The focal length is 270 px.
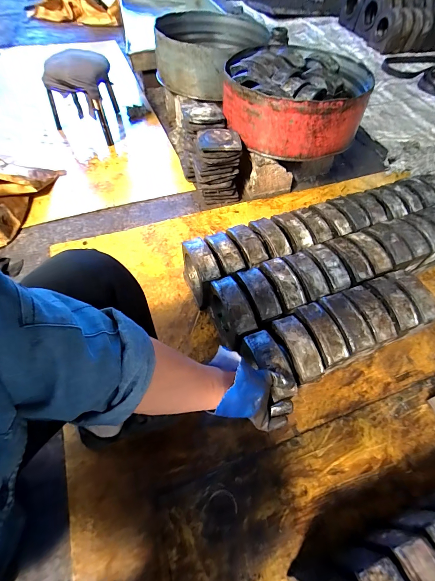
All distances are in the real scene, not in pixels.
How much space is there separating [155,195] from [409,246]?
979 mm

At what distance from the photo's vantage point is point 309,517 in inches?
24.24

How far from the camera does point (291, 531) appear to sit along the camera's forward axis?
1.973 feet

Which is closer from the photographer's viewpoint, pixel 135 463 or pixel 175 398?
pixel 175 398

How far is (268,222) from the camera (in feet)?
2.858

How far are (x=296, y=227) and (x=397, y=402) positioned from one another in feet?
1.886

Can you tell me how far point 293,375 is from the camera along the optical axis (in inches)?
24.28

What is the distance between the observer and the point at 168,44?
1.077 m

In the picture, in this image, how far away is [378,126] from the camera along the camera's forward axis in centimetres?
161.0

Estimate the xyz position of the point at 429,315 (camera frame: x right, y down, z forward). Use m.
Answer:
(0.558, 0.066, 0.725)

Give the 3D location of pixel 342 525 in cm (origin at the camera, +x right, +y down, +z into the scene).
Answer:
(27.8, 52.2, 61.0)

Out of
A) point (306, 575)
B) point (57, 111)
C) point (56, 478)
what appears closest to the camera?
point (306, 575)

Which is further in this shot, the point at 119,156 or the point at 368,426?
the point at 119,156

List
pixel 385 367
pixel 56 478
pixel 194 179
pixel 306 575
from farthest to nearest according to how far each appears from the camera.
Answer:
pixel 194 179
pixel 385 367
pixel 56 478
pixel 306 575

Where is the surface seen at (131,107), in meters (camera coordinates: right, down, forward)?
(-0.476, -1.008, 1.513)

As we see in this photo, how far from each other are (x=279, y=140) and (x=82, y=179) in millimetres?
873

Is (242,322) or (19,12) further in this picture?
(19,12)

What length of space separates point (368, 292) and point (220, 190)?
2.280ft

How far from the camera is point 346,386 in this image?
788 mm

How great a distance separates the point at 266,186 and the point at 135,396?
108.4cm

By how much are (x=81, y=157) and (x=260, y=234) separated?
1120 millimetres

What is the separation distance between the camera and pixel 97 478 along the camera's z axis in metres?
0.642

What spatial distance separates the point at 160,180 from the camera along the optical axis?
125.1cm
